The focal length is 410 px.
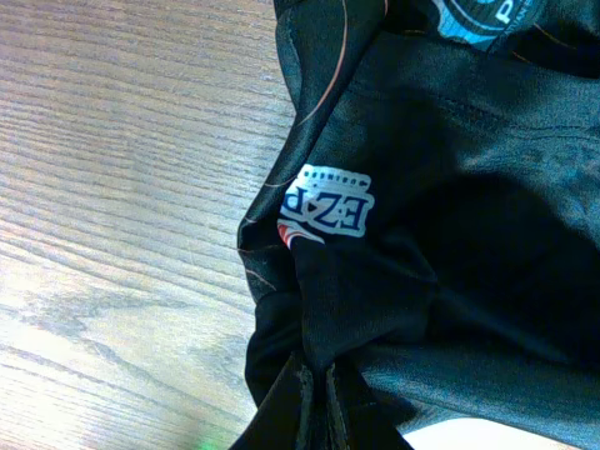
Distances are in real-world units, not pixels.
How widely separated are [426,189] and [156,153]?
0.354ft

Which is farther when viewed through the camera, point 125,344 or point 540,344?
point 125,344

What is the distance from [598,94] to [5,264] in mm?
273

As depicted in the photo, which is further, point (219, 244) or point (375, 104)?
point (219, 244)

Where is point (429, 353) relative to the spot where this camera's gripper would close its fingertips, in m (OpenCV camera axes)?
(0.043, 0.012, 0.048)

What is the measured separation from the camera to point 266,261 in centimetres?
15.6

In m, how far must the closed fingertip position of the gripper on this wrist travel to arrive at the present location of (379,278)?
0.055

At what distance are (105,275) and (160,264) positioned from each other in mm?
34

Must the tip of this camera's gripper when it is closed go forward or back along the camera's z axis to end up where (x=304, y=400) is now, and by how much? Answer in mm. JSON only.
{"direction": "back", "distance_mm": 25}

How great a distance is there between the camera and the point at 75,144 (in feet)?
0.579

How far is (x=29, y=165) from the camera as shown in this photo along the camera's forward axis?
18.7 centimetres

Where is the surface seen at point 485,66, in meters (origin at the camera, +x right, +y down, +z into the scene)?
(0.058, -0.049, 0.123)

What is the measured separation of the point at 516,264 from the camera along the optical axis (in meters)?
0.148

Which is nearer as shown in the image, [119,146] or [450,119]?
[450,119]

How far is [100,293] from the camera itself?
0.698 ft

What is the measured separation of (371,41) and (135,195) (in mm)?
117

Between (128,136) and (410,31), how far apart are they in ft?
0.380

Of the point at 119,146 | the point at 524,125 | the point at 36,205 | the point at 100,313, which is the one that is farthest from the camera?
the point at 100,313

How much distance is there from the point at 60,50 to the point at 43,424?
253 millimetres

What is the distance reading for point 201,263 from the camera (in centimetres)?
18.8

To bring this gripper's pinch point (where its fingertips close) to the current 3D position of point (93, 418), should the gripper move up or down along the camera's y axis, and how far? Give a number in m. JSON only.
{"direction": "down", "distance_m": 0.091}

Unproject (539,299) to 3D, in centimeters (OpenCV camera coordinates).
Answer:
(9.2, 2.9, 15.1)

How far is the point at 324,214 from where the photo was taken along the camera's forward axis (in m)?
0.147

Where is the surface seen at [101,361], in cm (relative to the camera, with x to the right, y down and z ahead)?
(-11.4, 7.9, 23.8)

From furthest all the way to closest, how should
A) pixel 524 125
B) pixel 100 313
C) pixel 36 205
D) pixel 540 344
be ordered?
pixel 100 313
pixel 36 205
pixel 540 344
pixel 524 125

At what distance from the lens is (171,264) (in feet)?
0.631

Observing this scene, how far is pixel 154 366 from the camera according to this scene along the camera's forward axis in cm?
22.8
